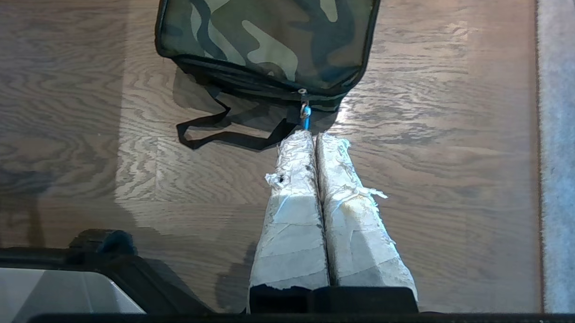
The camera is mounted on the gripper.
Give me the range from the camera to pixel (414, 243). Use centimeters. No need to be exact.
59 centimeters
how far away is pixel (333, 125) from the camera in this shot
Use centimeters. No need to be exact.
60 centimeters
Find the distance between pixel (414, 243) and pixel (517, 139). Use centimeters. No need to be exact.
29 centimeters
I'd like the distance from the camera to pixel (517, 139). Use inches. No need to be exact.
23 inches
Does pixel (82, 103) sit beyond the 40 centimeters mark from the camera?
Yep
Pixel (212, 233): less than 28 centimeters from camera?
Nope
